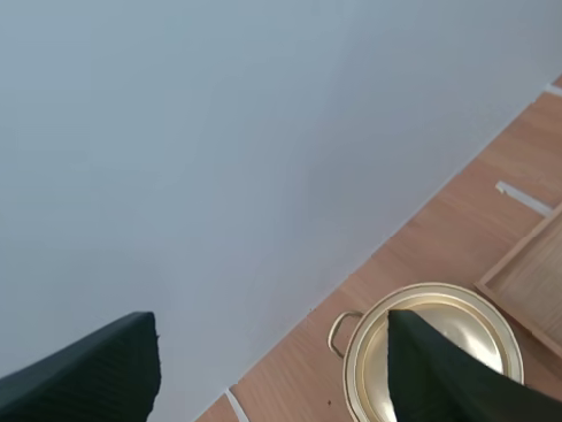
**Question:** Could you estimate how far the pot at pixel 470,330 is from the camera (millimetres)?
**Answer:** Roughly 404 millimetres from the viewpoint.

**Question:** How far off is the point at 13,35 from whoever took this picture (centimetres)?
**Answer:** Close to 30.7 centimetres.

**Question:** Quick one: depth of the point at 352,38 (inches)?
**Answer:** 16.9 inches or so.

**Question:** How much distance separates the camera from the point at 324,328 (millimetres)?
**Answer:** Looks like 584 millimetres.

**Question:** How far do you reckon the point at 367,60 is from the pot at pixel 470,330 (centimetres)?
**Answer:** approx 28.3 centimetres

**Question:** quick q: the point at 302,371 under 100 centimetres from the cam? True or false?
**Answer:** True.

